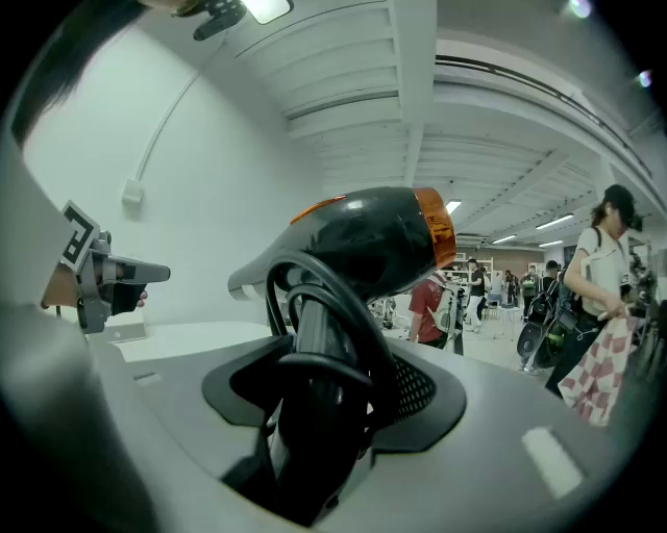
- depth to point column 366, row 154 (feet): 5.9
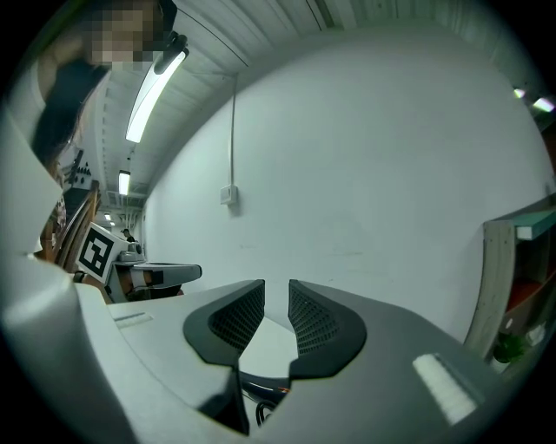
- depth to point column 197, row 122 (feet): 3.6
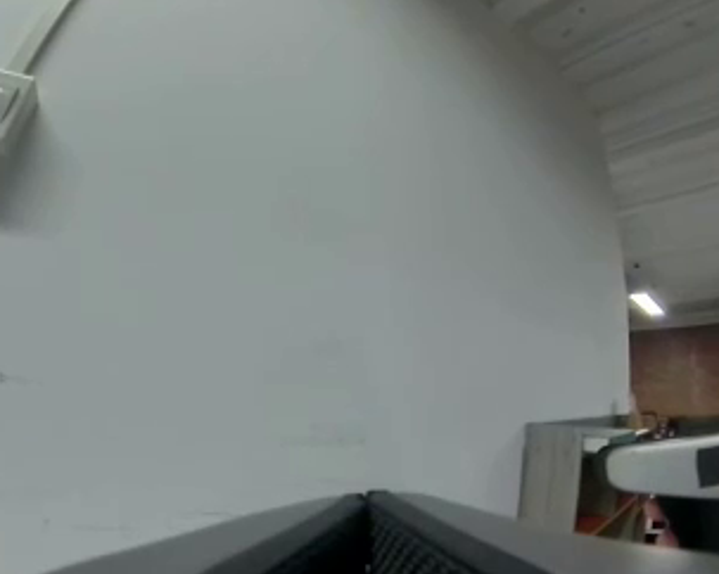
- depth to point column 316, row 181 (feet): 1.7
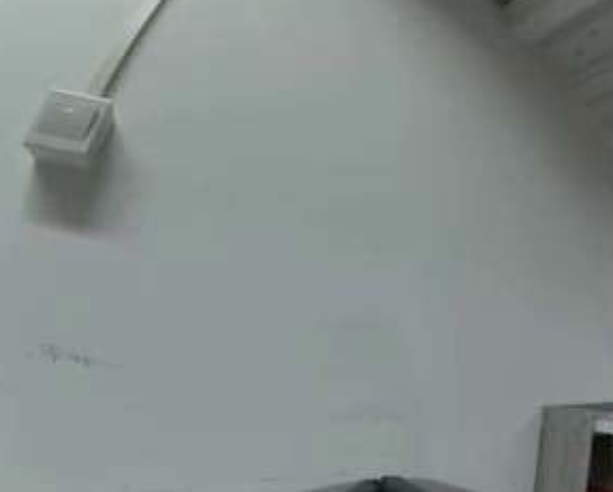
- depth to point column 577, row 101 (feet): 4.1
